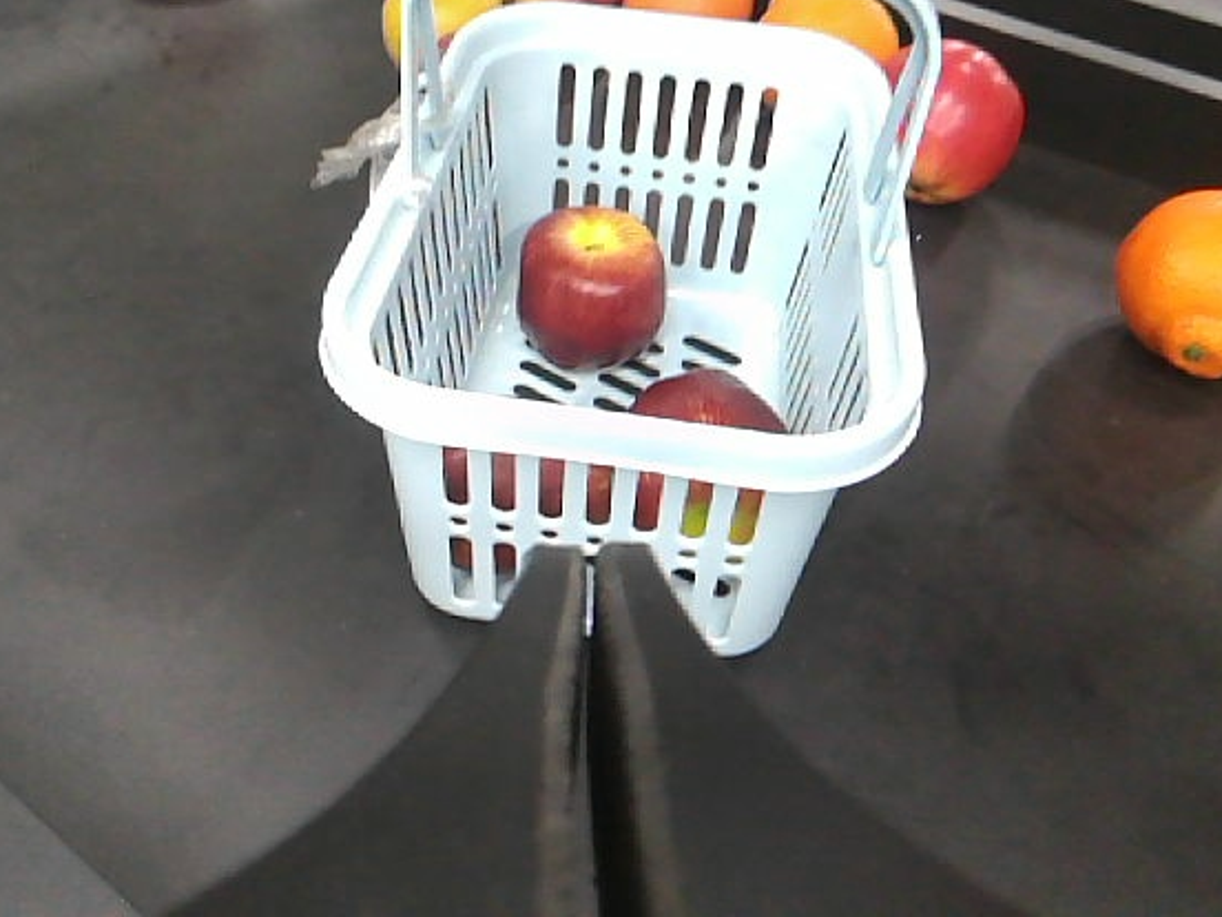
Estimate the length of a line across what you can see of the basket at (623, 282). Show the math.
True span ≈ 19.5 cm
Opposite edges: (343, 251), (919, 315)
Span in pixels = √((919 - 343)² + (315 - 251)²) = 580 px
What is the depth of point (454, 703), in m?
0.084
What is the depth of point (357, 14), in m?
0.827
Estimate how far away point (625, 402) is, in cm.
52.0
